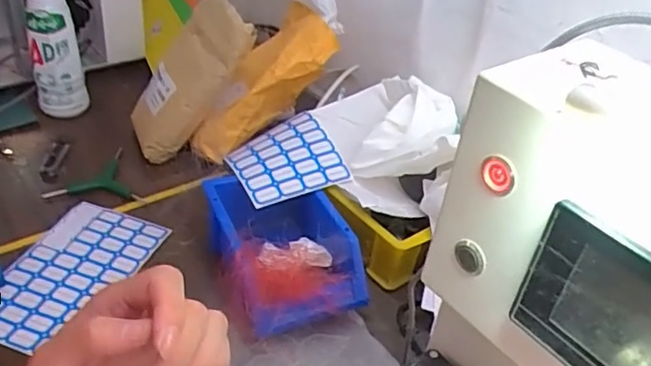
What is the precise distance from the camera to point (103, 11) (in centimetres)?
86.2

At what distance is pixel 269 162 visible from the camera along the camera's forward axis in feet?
2.174

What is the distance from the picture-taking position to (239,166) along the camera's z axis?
25.84 inches

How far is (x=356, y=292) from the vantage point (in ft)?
1.924

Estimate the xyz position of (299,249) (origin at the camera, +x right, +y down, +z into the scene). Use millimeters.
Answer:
(-27, 69, 604)

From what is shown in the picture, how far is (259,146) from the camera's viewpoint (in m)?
0.677

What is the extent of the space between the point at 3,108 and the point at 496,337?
0.747m

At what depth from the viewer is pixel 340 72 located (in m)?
0.871

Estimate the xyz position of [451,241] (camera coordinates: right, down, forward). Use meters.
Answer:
(0.076, 0.035, 0.353)

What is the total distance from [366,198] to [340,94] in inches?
7.56

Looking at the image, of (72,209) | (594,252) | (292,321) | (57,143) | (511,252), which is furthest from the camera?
(57,143)

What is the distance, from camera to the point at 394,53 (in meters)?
0.816

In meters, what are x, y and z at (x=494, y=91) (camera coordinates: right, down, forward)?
(0.084, -0.046, 0.292)

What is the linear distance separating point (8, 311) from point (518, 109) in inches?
19.99

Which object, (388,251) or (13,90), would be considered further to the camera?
(13,90)

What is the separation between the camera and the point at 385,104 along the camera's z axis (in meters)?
0.729

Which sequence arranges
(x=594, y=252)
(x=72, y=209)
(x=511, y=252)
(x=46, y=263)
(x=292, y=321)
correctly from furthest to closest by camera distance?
1. (x=72, y=209)
2. (x=46, y=263)
3. (x=292, y=321)
4. (x=511, y=252)
5. (x=594, y=252)

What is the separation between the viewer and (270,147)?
673mm

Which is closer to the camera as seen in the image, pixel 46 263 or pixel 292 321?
pixel 292 321

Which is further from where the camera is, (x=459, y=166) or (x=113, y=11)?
(x=113, y=11)

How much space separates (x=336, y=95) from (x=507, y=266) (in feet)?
1.631

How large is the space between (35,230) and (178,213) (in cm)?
15.8

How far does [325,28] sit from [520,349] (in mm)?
504
